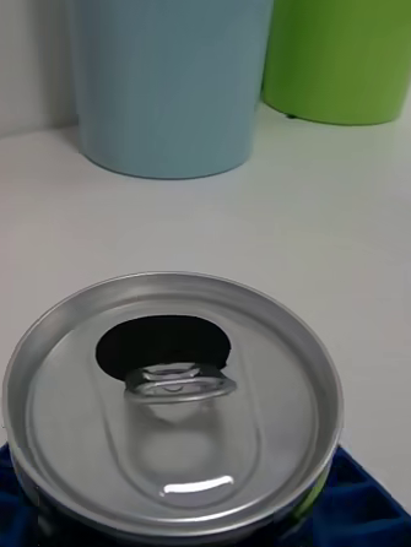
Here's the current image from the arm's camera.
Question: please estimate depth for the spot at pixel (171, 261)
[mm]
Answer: Close to 287 millimetres.

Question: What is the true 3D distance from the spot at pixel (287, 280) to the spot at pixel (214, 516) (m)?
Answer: 0.221 metres

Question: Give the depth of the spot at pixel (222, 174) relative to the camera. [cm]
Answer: 39.1 centimetres, roughly.

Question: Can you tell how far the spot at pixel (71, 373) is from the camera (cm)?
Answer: The camera is 7.9 centimetres from the spot at pixel (71, 373).

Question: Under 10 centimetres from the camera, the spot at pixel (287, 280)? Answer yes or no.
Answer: No.

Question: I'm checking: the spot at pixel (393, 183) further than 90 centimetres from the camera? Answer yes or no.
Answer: No.

